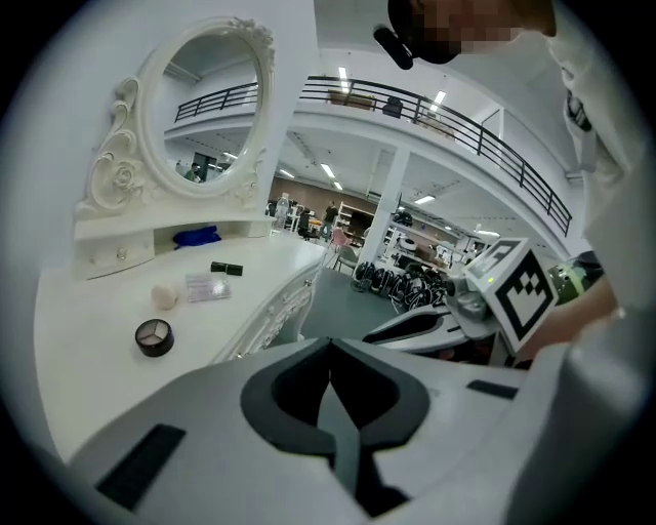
In the comparison between the point at column 300, row 292 and the point at column 374, row 299, the closer to the camera is the point at column 300, row 292.
Measured from the camera, the point at column 270, row 286 is 0.34 metres away.
Seen from the camera, the point at column 400, row 191 lies at a depth of 2.33 metres.
In camera coordinates, the point at column 316, row 125 has a depth of 2.22 metres.
In camera coordinates, the point at column 337, row 321 has a depth of 1.52 metres.
The point at column 393, row 315 has a depth from the camera of 1.94 metres.
